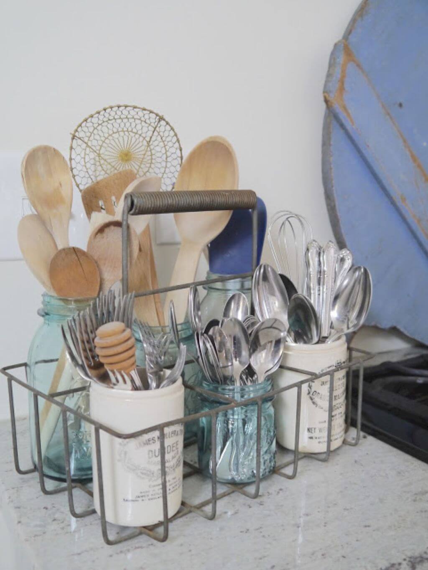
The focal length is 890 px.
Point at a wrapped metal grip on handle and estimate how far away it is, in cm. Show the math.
Position in the image: (189, 201)
Edges: (124, 204), (256, 199)
Size in the image = √((256 - 124)² + (204 - 199)²) = 132 px
Actual size ≈ 12.2 cm
Distance from the camera = focal length × actual size / size in the image = 890 × 12.2 / 132 = 82.3 cm
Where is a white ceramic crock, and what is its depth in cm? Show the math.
Position in the image: (138, 453)
Edges: (136, 525), (138, 391)
Size in the image = √((138 - 136)² + (525 - 391)²) = 134 px
Actual size ≈ 11.1 cm
Distance from the camera = focal length × actual size / size in the image = 890 × 11.1 / 134 = 73.7 cm
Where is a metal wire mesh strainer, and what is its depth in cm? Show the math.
Position in the image: (124, 146)
Edges: (70, 146), (180, 146)
Size in the image = 180 - 70 = 110 px
Actual size ≈ 11.9 cm
Distance from the camera = focal length × actual size / size in the image = 890 × 11.9 / 110 = 96.3 cm
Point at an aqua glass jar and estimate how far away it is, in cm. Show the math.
Position in the image: (52, 382)
Edges: (49, 294), (64, 479)
Size in the image = √((64 - 49)² + (479 - 294)²) = 186 px
Actual size ≈ 17.4 cm
Distance from the camera = focal length × actual size / size in the image = 890 × 17.4 / 186 = 83.3 cm
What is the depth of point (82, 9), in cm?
95.5
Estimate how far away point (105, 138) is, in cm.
95.4
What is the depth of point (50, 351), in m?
0.84
